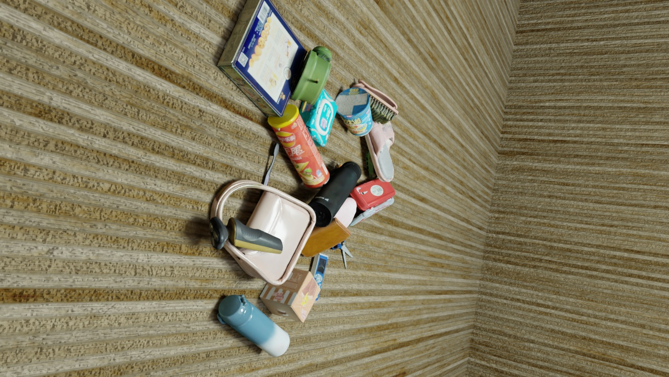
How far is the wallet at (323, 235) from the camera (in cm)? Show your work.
Edges: (301, 253), (349, 230)
Actual span across the view ≈ 13.3 cm
Span in the image = √((349 - 301)² + (253 - 230)²) = 53 px
Focal length ≈ 480 px
Depth = focal length · actual span / span in the image = 480 · 13.3 / 53 = 120.5 cm
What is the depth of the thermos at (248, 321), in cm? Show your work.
Edges: (220, 301), (288, 346)
Actual span across the view ≈ 17.8 cm
Span in the image = √((288 - 220)² + (346 - 301)²) = 82 px
Depth = focal length · actual span / span in the image = 480 · 17.8 / 82 = 104.2 cm
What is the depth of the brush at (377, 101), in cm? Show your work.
Edges: (354, 84), (391, 120)
Actual span across the view ≈ 14.7 cm
Span in the image = √((391 - 354)² + (120 - 84)²) = 52 px
Depth = focal length · actual span / span in the image = 480 · 14.7 / 52 = 135.7 cm
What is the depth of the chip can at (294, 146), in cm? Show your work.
Edges: (283, 112), (325, 184)
Actual span across the view ≈ 19.2 cm
Span in the image = √((325 - 283)² + (184 - 112)²) = 83 px
Depth = focal length · actual span / span in the image = 480 · 19.2 / 83 = 111.0 cm
